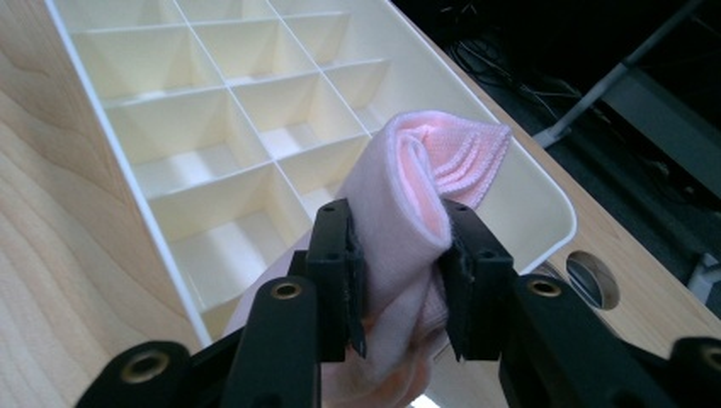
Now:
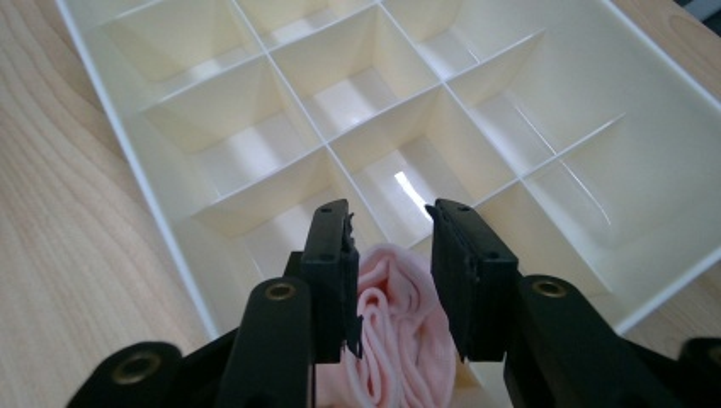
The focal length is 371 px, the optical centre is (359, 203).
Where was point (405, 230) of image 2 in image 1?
hidden
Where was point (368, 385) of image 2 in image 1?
hidden
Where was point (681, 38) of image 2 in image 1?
[518, 142]
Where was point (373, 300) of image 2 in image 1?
hidden
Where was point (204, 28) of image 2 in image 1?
[163, 61]
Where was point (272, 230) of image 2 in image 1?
[205, 240]
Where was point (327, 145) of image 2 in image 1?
[275, 162]
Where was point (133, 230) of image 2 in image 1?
[49, 228]
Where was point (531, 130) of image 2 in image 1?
hidden
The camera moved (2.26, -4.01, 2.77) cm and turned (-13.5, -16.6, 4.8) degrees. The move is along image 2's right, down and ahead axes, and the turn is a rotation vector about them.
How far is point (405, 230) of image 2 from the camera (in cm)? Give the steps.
Same point in image 1: hidden, so can't triangulate
Depth by eye ~ 19.8 cm
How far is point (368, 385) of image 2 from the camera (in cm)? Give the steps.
Same point in image 1: hidden, so can't triangulate
Depth by eye ~ 13.0 cm
